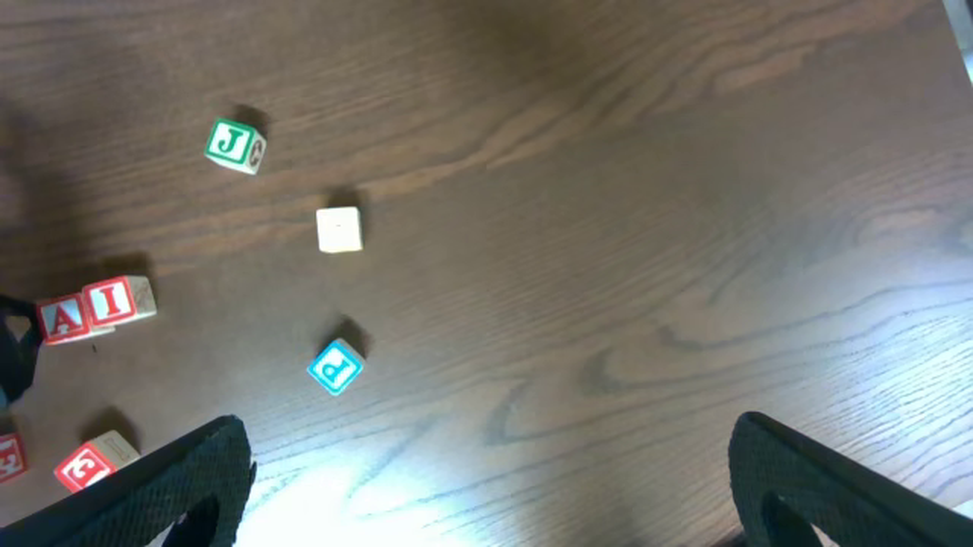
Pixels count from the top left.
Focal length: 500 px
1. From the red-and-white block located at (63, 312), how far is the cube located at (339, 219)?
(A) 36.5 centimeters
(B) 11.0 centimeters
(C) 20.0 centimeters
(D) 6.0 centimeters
C
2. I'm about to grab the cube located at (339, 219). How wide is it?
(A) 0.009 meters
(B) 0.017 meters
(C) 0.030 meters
C
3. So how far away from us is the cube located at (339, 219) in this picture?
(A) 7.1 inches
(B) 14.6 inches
B
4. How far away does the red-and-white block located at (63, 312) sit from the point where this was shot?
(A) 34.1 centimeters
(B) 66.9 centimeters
A
